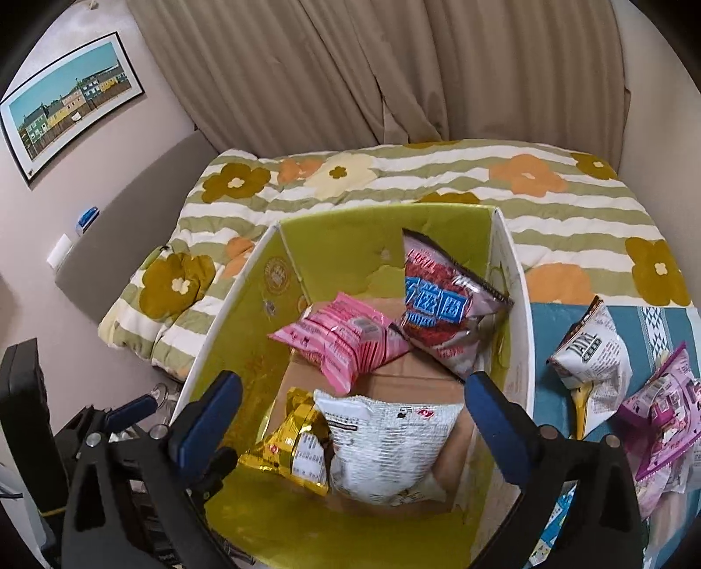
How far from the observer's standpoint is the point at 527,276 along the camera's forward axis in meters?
0.510

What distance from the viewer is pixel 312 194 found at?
0.920 m

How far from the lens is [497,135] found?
910 millimetres

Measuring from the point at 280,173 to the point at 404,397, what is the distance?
3.611ft

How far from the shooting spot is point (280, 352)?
30.6 cm

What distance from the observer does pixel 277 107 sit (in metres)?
1.051

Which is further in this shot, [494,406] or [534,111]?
[534,111]

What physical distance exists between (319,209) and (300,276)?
588mm

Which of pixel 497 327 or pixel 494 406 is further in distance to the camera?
pixel 497 327

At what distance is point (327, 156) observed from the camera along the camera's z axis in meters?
1.075

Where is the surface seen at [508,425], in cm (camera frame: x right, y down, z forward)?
(5.2, 4.2, 7.2)

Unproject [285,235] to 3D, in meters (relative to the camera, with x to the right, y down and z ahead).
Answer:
(-0.080, -0.077, 0.314)

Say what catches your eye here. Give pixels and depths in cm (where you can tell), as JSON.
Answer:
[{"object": "green-lined cardboard box", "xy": [386, 245], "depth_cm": 28.9}, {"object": "pink packet", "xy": [346, 346], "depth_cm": 24.9}, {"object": "red-and-blue bag", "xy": [443, 307], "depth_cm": 22.0}, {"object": "gold packet", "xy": [289, 447], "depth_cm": 19.6}, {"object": "white snack bag", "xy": [386, 447]}]

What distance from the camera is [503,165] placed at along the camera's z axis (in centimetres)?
74.8

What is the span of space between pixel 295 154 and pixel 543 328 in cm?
133.7

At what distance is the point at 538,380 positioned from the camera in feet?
0.740

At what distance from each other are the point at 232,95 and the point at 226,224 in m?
0.791

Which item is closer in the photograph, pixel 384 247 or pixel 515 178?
pixel 384 247
